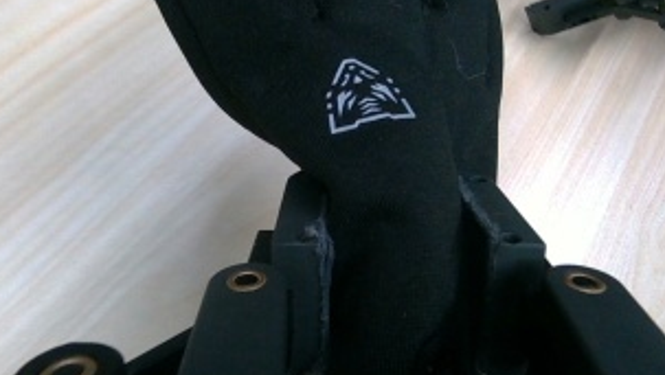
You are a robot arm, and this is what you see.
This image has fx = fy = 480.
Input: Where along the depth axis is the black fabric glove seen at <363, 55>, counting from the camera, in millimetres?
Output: roughly 91 mm
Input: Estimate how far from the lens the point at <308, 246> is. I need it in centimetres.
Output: roughly 7.6 cm
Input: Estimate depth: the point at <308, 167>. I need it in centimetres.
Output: roughly 9.2 cm
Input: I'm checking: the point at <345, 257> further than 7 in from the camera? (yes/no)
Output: no
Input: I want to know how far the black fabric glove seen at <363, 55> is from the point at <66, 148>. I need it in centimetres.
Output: roughly 16.5 cm
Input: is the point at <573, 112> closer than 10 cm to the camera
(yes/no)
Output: no
